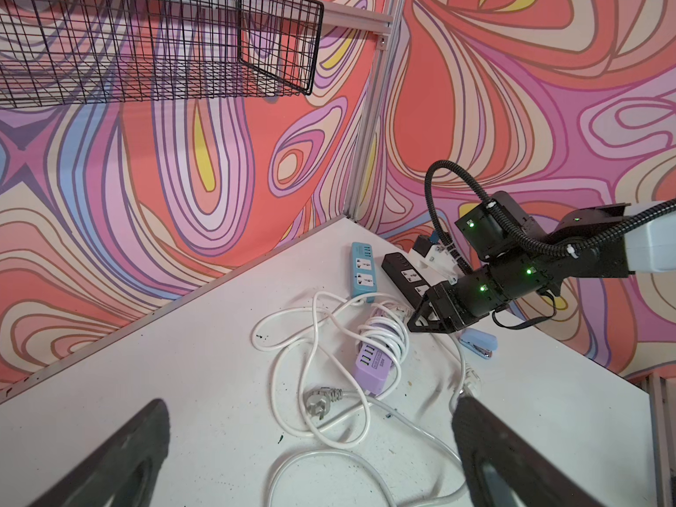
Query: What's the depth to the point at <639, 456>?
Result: 0.484 m.
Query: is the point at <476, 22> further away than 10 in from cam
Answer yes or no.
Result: Yes.
